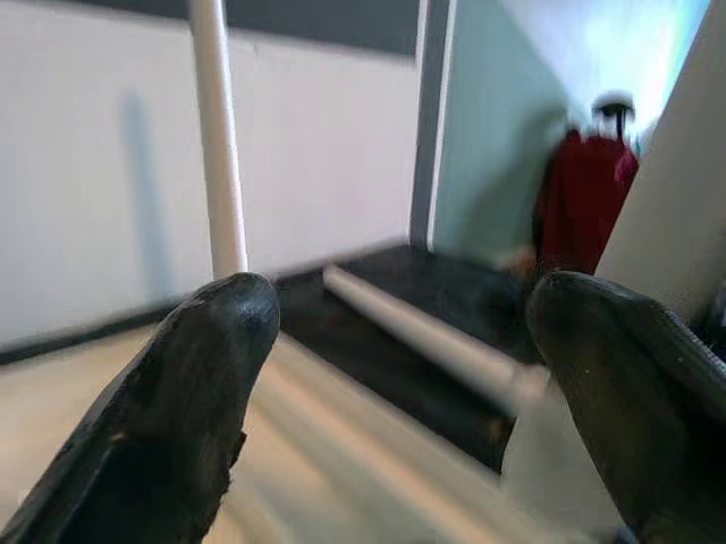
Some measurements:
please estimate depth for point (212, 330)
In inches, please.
The range from the camera to point (212, 330) is 2.8 in.

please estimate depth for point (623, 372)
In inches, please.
The range from the camera to point (623, 372) is 2.8 in.

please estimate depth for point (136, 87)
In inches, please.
The range from the camera to point (136, 87) is 19.7 in.

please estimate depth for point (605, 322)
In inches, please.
The range from the camera to point (605, 322) is 3.0 in.

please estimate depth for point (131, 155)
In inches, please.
The range from the camera to point (131, 155) is 20.3 in.

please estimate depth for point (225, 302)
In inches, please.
The range from the camera to point (225, 302) is 3.1 in.

